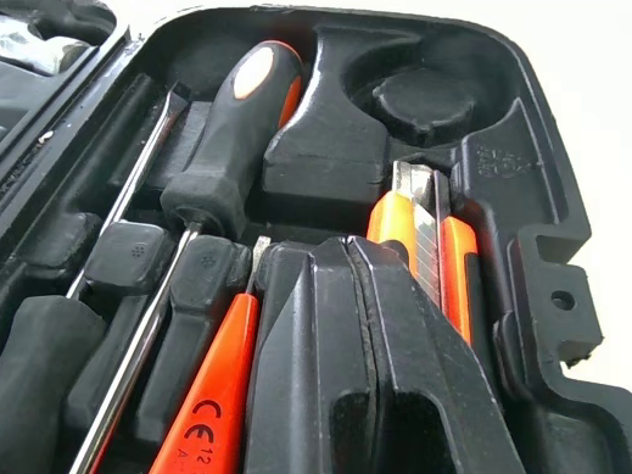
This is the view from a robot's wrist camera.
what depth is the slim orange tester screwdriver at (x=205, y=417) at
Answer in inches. 3.8 inches
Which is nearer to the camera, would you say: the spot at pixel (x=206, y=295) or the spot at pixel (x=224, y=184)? The spot at pixel (x=206, y=295)
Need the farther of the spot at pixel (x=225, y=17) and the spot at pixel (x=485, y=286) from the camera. The spot at pixel (x=225, y=17)
